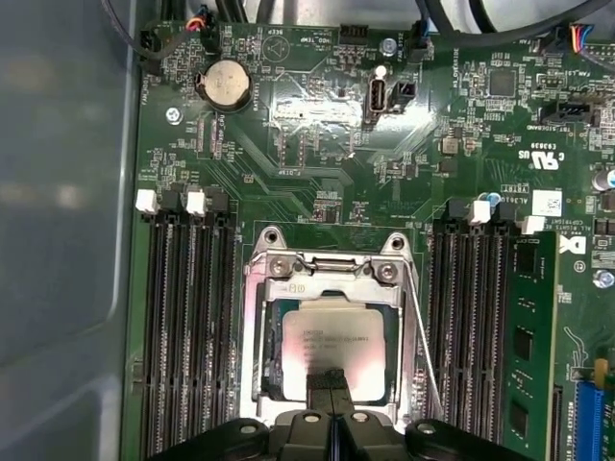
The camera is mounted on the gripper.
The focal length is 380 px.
What is the direct line distance between the cpu cover at pixel (258,331) and the lever at pixel (423,336) in m? A rough figure will do. Just the number. -> 0.07
Please estimate how far the point at (485,327) lies from the point at (229,343). Measure in m. A rough figure will do. Just the number. -> 0.11
Estimate the distance from the camera to the cpu cover at pixel (258,331). Measure in m. A rough figure will do. Just the number. -> 0.17
What distance separates the point at (229,343) from the camera in m? A rough figure will do. Just the number. -> 0.17
How far is the point at (208,73) located from the point at (248,303) in m? A rough figure will do. Just the number. -> 0.10
How far from the camera would you say the lever at pixel (423,336) is in m? A rough figure will do. Just the number. -> 0.17
